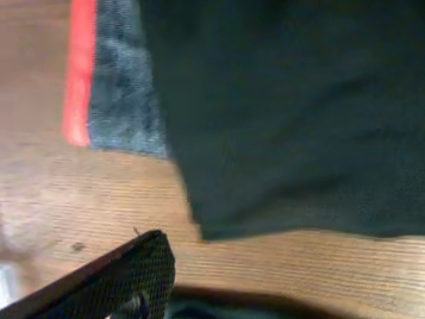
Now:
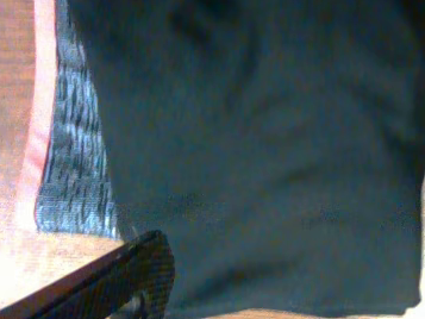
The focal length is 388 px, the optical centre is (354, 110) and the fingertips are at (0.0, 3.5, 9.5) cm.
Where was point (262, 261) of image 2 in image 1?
[311, 178]
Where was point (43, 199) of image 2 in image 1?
[91, 114]
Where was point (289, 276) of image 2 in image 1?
[340, 195]
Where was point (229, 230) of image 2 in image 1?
[276, 148]
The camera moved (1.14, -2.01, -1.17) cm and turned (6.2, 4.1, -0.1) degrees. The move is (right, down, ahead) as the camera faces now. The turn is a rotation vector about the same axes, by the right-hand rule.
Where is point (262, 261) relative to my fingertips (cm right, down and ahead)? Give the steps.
In image 1: (311, 178)
Lens distortion: small
Without the rotation = (311, 178) rotated by (-6.2, -4.1, 0.1) degrees = (281, 223)
Shift in y = 223 - 261 = -38 px
Pixels from centre = 223 - 110 = 113 px
Depth = (focal length · move down - pixels from centre · move ahead) / shift = (388 · (-2.01) - 113 · (-1.17)) / (-38) = (-779.88 - (-132.21)) / (-38) = -647.67 / (-38) = 17.0 cm
Right of the camera = (x - centre x) · depth / focal length = (262 - 354) · 17.0 / 388 = -4.0 cm
Down from the camera = (y - centre y) · depth / focal length = (261 - 110) · 17.0 / 388 = 6.6 cm
Offset = (right, down, depth) - fingertips = (-4.0, 6.6, 17.0) - (0.0, 3.5, 9.5) = (-4.0, 3.1, 7.5) cm
If I closed now, would that point be between the fingertips? no
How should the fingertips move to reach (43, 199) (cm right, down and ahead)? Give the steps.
In image 1: (91, 114)
Lens distortion: small
Without the rotation = (91, 114) rotated by (-6.2, -4.1, 0.1) degrees = (46, 157)
Shift in y = 157 - 199 = -42 px
Pixels from centre = 157 - 110 = 47 px
Depth = (focal length · move down - pixels from centre · move ahead) / shift = (388 · (-2.01) - 47 · (-1.17)) / (-42) = (-779.88 - (-54.99)) / (-42) = -724.89 / (-42) = 17.3 cm
Right of the camera ≈ -14.1 cm
Down from the camera ≈ 4.0 cm
Offset = (right, down, depth) - fingertips = (-14.1, 4.0, 17.3) - (0.0, 3.5, 9.5) = (-14.1, 0.5, 7.8) cm
If I closed now, would that point be between the fingertips? no
